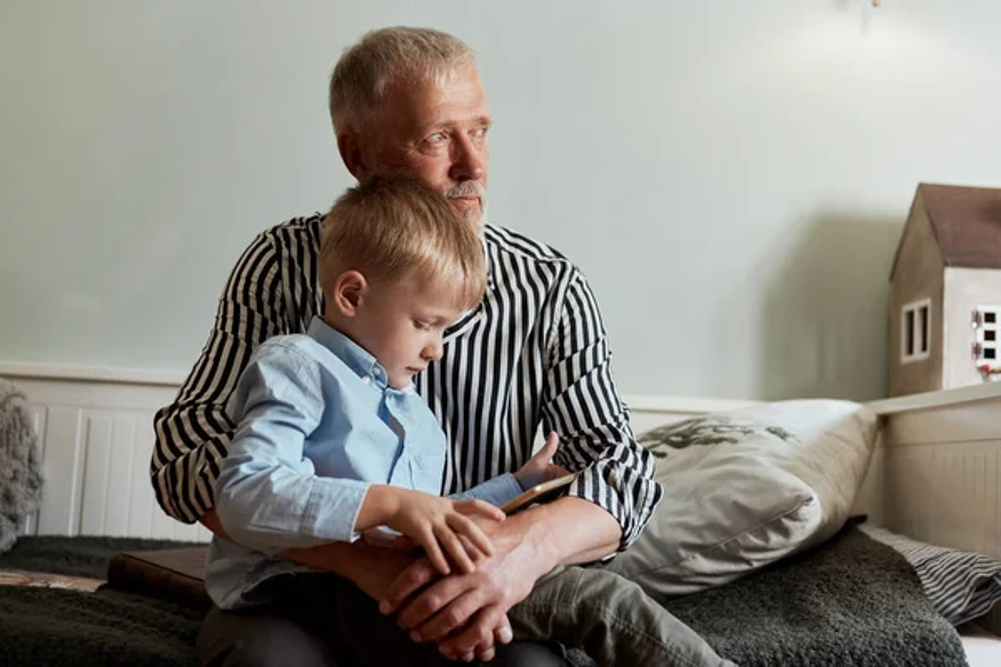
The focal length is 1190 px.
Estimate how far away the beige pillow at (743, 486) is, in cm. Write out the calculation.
Endpoints: (611, 568), (876, 415)
Actual size ≈ 46.1 cm
Size in the image = √((876 − 611)² + (568 − 415)²) = 306 px
Distance from the camera = focal length × actual size ÷ size in the image = 1190 × 46.1 ÷ 306 = 179.3 cm
